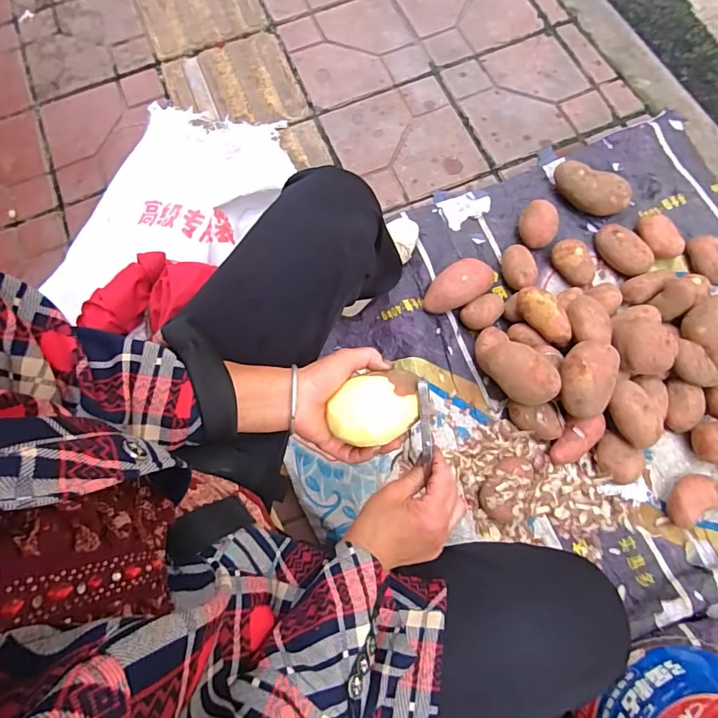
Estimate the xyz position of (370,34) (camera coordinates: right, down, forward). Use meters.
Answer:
(0.029, -0.781, 1.068)

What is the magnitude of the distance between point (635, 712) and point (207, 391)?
63.8 cm

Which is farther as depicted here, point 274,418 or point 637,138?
point 637,138

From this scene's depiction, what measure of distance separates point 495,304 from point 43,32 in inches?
50.46

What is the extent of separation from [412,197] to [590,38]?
59.1cm

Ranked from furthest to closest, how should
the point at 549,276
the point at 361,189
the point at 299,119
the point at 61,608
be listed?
the point at 299,119
the point at 549,276
the point at 361,189
the point at 61,608

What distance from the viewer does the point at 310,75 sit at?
1.04m

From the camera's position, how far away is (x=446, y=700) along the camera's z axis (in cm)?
42.3

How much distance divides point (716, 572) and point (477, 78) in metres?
1.05

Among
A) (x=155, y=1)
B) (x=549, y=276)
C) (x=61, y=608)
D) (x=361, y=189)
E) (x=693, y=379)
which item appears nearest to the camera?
(x=61, y=608)

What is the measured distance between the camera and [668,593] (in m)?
0.70

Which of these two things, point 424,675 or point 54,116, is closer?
point 424,675

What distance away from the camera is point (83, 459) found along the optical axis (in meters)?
0.22

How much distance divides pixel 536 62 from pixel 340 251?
92.6 centimetres

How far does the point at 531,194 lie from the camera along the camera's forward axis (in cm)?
93.4

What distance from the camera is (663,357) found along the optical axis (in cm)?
72.1

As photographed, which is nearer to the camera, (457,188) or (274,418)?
(274,418)

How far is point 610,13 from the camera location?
1067mm

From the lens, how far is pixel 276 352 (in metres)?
0.45

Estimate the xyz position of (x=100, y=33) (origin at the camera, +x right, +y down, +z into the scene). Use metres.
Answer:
(-0.634, -0.798, 1.080)

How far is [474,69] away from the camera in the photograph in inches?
40.18

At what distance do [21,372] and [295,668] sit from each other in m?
0.29

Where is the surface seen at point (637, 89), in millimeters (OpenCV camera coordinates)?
(614, -595, 987)
